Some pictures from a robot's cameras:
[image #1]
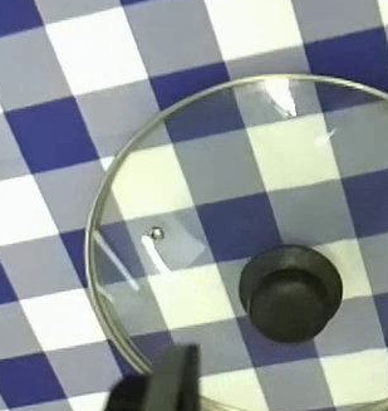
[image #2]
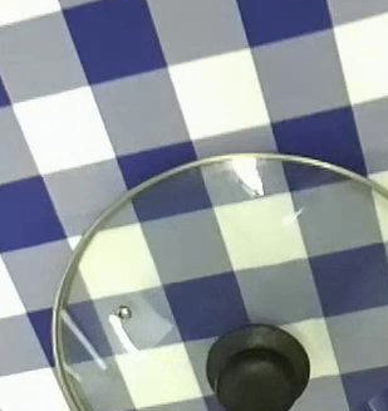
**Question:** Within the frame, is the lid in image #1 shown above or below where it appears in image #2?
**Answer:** above

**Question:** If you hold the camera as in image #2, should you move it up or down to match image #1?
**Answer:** down

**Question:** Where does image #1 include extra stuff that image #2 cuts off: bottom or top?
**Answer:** bottom

